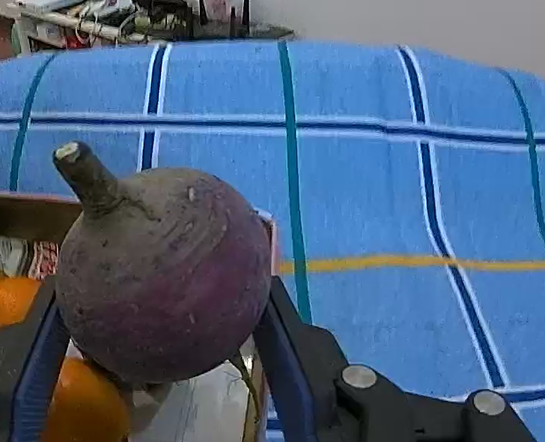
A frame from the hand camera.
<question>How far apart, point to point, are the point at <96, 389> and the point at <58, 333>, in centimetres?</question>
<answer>5.3 cm.</answer>
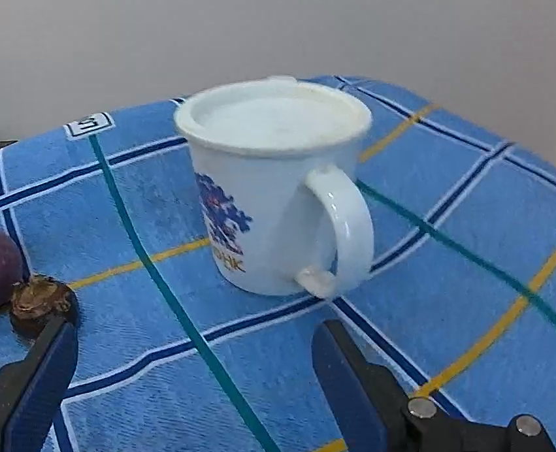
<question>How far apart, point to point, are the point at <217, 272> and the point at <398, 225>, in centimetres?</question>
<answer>11.9 cm.</answer>
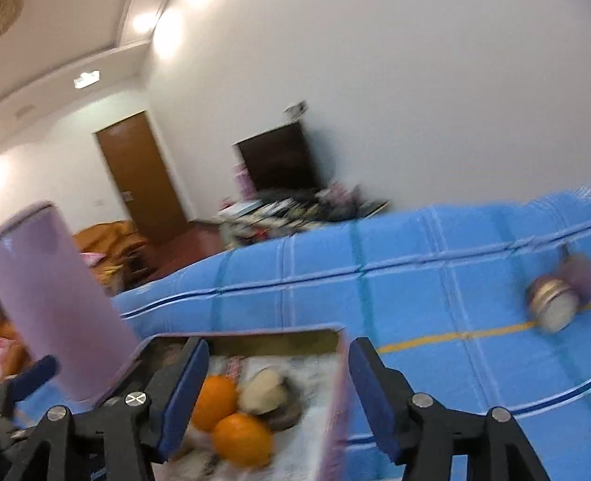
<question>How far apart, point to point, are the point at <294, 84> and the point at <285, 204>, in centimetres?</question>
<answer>79.5 cm.</answer>
